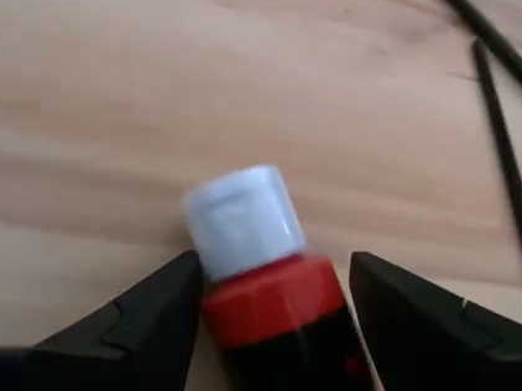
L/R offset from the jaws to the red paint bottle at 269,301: left: 0.004 metres
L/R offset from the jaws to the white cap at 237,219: left: 0.011 metres
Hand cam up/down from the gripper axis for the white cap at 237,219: up
